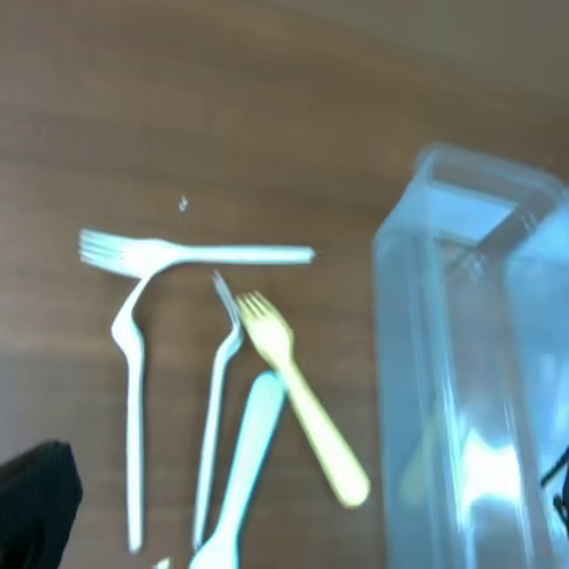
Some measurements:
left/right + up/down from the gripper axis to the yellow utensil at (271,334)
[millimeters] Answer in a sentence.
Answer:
The alignment correction needed for the yellow utensil at (271,334) in gripper coordinates is 37 millimeters to the left and 116 millimeters down.
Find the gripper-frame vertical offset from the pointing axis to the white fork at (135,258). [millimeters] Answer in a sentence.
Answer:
In the gripper frame, the vertical correction needed to align with the white fork at (135,258) is 66 millimeters down.
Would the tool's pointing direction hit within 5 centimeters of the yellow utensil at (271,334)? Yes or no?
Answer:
no
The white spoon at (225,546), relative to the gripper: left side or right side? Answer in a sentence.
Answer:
With the gripper as reference, the white spoon at (225,546) sits to the left.
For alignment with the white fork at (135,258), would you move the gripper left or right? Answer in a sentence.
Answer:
In this image, the white fork at (135,258) sits on the gripper's left.
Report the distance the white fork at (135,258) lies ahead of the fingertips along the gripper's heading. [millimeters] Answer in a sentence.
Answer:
The fingertips would come level with the white fork at (135,258) after a forward move of 253 millimeters.
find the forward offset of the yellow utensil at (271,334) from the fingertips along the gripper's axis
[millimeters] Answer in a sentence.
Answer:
For the fingertips to be even with the yellow utensil at (271,334), the arm must advance 237 millimeters.
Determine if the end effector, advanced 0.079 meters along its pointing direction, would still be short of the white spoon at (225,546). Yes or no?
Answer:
yes
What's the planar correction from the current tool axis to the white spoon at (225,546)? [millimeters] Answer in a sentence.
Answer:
In the tool frame, pointing the fingers straight at the white spoon at (225,546) calls for a shift of 56 millimeters to the left and 190 millimeters down.
